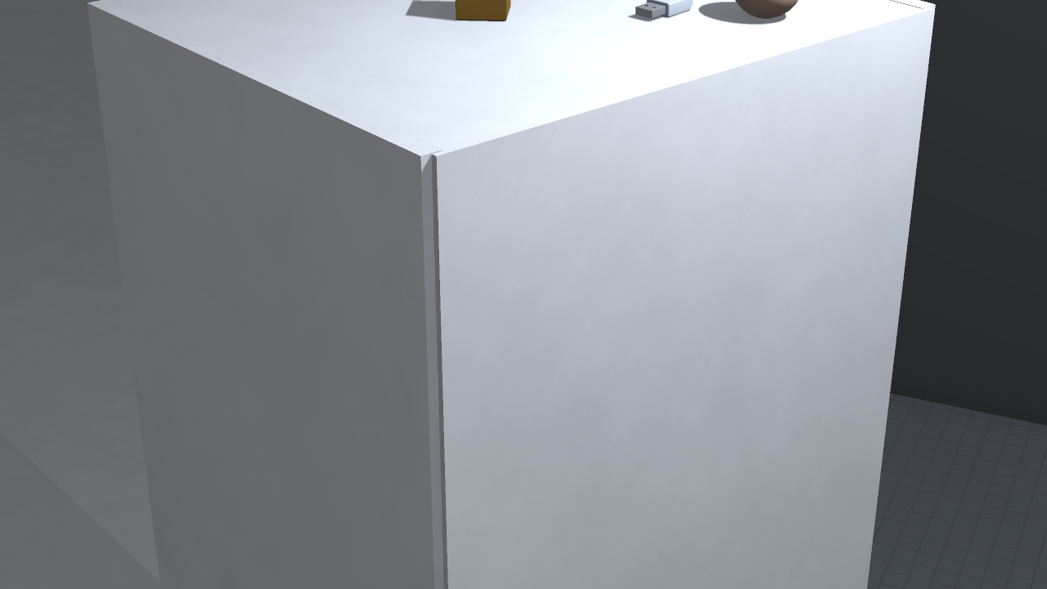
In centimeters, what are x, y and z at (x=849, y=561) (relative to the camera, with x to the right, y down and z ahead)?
(21.5, 17.6, 104.0)

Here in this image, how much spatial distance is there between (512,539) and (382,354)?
0.408ft

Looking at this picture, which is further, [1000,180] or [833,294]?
[1000,180]

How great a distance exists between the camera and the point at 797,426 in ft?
3.100

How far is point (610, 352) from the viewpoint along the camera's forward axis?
80.7 centimetres

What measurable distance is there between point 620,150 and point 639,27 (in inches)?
4.90

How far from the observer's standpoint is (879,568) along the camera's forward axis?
1.266 m

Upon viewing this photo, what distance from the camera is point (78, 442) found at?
9.517ft

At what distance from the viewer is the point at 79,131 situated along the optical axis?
4.369m

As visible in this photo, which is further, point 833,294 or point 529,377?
point 833,294

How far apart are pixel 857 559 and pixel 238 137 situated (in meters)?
0.508

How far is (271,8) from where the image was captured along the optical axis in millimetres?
891

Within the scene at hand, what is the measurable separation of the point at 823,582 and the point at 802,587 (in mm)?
22

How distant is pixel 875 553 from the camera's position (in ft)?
4.215

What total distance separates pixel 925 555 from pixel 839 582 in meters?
0.269

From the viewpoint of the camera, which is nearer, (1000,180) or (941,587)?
(941,587)

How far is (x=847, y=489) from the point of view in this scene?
39.67 inches

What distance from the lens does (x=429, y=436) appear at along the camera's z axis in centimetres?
74.7

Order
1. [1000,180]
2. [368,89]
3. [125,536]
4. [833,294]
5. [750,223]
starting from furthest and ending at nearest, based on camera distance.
1. [125,536]
2. [1000,180]
3. [833,294]
4. [750,223]
5. [368,89]

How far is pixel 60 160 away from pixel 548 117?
3.665 metres

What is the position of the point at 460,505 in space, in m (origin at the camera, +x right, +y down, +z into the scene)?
(-0.031, 0.103, 0.772)

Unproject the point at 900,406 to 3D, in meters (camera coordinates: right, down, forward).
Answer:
(0.358, 0.107, 1.496)

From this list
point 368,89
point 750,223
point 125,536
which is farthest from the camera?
point 125,536
